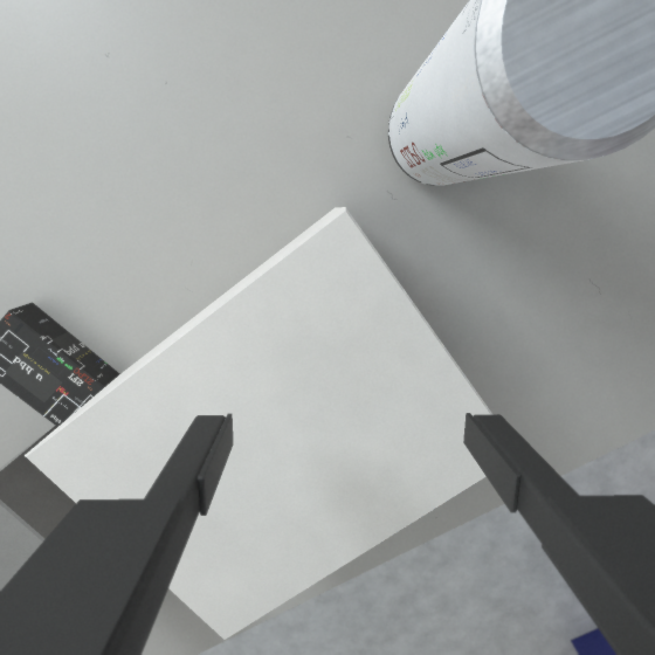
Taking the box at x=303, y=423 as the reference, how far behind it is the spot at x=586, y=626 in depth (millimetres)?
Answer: approx. 1144 millimeters
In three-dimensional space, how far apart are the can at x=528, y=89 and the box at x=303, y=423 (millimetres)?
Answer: approx. 125 millimeters
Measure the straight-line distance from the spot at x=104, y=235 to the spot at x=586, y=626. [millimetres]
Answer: approx. 1701 millimeters
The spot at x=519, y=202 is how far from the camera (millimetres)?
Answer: approx. 232 millimeters
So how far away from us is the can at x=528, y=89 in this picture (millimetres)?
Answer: approx. 96 millimeters
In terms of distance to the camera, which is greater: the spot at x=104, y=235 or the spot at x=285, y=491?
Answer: the spot at x=104, y=235
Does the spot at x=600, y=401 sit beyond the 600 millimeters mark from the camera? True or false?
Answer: false
